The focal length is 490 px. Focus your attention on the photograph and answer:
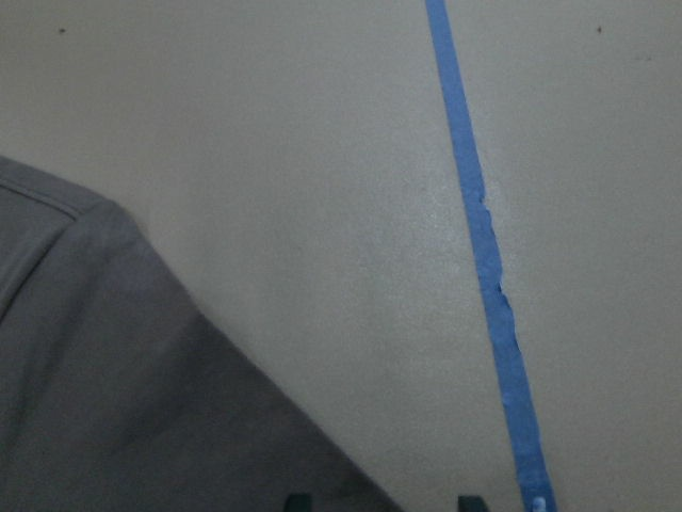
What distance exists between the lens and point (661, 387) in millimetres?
168

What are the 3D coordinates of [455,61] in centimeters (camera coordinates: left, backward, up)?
(-5.6, -24.6, 9.6)

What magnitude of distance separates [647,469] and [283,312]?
0.135 m

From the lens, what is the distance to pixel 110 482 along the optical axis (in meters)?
0.174

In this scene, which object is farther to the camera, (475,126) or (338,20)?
(338,20)

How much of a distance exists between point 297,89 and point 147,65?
3.52 inches

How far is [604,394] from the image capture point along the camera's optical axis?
169 millimetres

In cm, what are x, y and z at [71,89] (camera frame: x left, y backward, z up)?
(14.8, -26.9, 9.0)

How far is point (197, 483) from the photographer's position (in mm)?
171

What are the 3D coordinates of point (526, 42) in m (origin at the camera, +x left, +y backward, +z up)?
(-0.092, -0.246, 0.106)

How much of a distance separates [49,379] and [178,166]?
107 millimetres

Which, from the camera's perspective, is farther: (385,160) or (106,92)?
(106,92)

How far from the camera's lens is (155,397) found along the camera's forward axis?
185mm

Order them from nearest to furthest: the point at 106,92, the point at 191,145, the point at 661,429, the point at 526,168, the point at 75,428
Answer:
1. the point at 661,429
2. the point at 75,428
3. the point at 526,168
4. the point at 191,145
5. the point at 106,92

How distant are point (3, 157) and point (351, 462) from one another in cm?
23.0

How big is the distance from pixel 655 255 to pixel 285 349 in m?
0.147

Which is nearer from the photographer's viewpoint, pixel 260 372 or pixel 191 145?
pixel 260 372

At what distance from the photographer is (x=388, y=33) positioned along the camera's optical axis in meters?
0.260

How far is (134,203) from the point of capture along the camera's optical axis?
9.04 inches

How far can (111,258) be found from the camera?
0.697 feet

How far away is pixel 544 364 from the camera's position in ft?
0.576

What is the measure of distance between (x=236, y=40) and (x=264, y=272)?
144 millimetres

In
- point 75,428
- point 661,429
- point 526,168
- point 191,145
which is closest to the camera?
point 661,429
